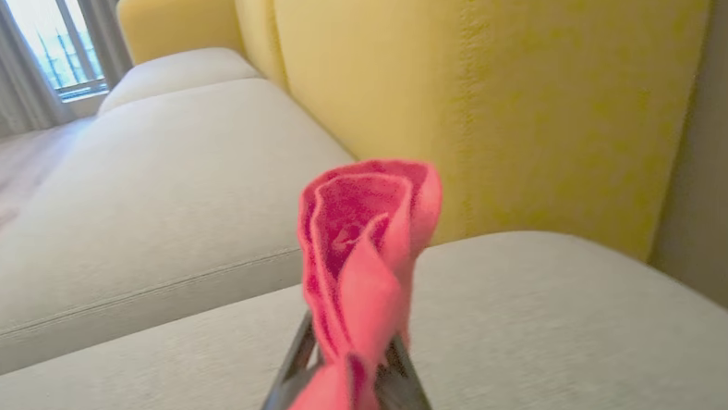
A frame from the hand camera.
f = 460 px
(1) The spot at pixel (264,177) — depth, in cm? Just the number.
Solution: 63.5
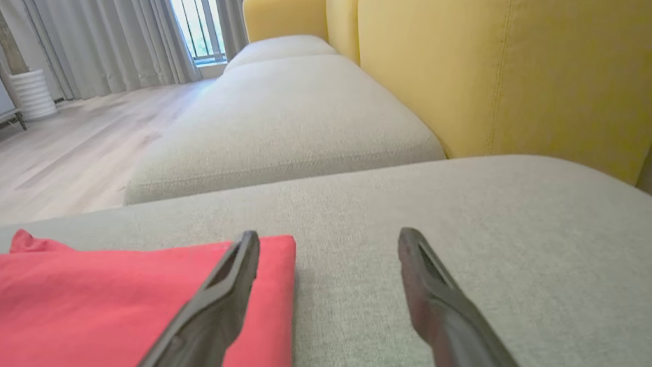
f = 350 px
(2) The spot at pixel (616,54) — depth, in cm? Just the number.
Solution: 47.2
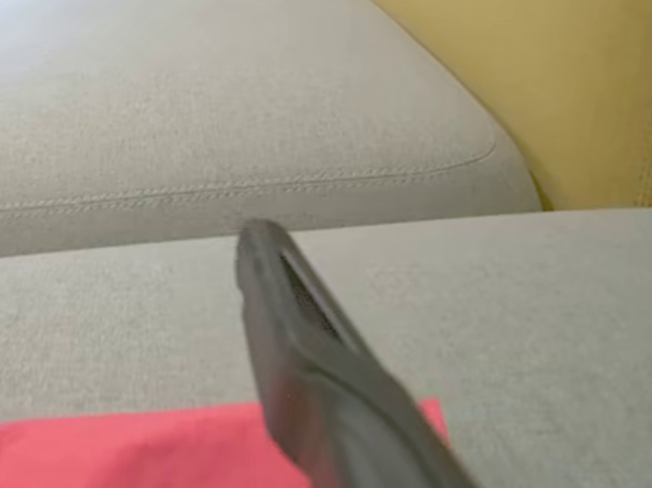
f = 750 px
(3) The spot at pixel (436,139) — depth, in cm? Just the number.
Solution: 59.8
